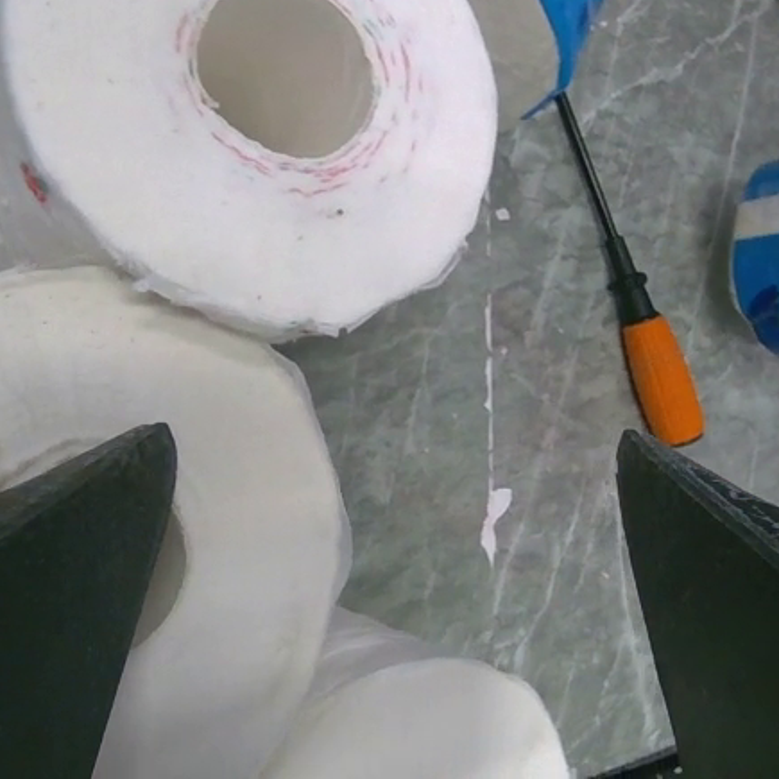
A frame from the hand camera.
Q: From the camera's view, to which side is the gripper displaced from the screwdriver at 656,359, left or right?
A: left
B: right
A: A
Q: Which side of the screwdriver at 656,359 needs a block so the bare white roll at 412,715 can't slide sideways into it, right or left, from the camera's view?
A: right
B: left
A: B
